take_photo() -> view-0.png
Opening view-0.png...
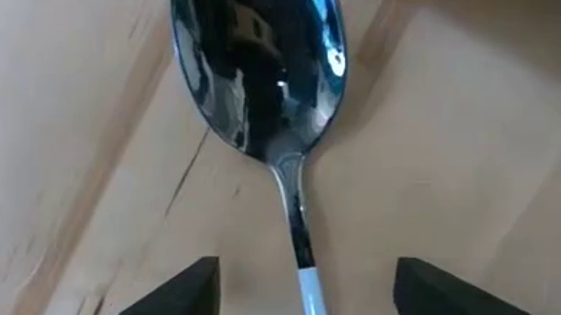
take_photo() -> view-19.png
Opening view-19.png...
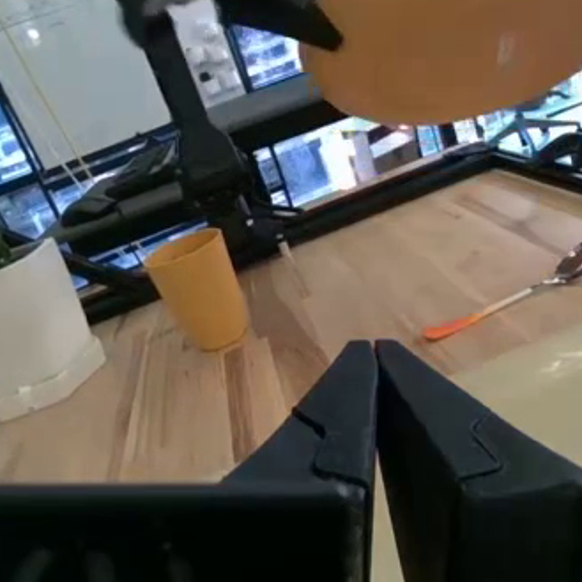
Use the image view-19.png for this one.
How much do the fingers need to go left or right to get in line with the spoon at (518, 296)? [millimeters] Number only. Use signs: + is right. 147
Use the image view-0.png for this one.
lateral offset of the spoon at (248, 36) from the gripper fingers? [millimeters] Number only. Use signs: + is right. -15
